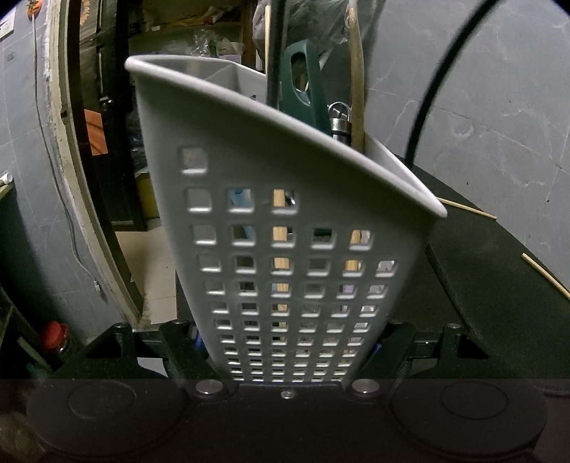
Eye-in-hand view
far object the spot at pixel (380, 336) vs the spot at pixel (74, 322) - The spot at pixel (74, 322)
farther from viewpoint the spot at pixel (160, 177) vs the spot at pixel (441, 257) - The spot at pixel (441, 257)
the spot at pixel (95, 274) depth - 775 millimeters
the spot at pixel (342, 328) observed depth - 89 millimeters
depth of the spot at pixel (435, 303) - 221 millimeters
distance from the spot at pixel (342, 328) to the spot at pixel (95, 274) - 996 millimeters
